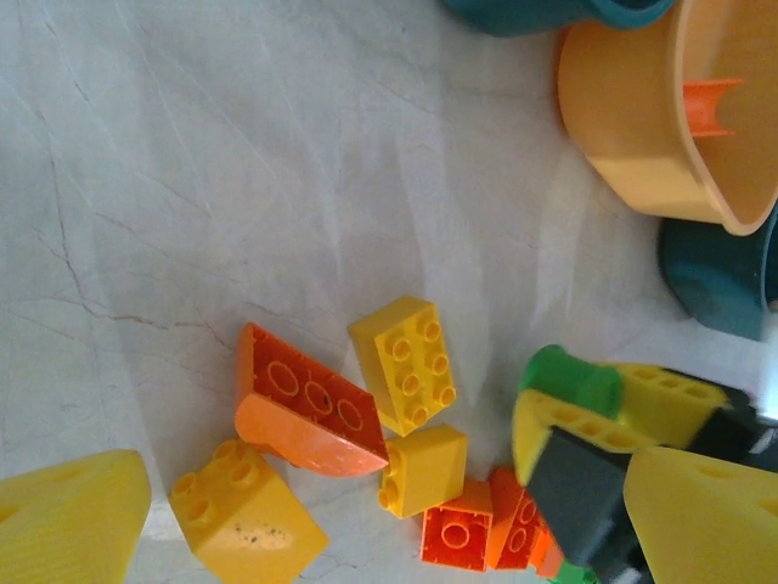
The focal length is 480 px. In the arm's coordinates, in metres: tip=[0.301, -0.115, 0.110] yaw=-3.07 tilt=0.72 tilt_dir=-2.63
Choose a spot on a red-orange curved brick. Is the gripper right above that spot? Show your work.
Red-orange curved brick: at (304, 402)
Where the gripper would land: (256, 388)
Error right in the image ≈ 0.019 m
Error up in the image ≈ -0.011 m
Image right, in the arm's axes = (cos(yaw), sin(yaw)) = (cos(-3.07), sin(-3.07)) = (-0.997, -0.072)
Image up, in the arm's axes = (-sin(yaw), cos(yaw)) = (0.072, -0.997)
Move = error right * image right + error up * image up = 0.019 * (-0.997, -0.072) + (-0.011) * (0.072, -0.997) = (-0.020, 0.010) m
Target = tip + move = (0.301, -0.115) + (-0.020, 0.010) = (0.281, -0.105) m
Distance to move = sqrt((-0.020)^2 + 0.010^2) = 0.022 m
Lined up (within 0.02 m)? 0.022 >= 0.02, so no
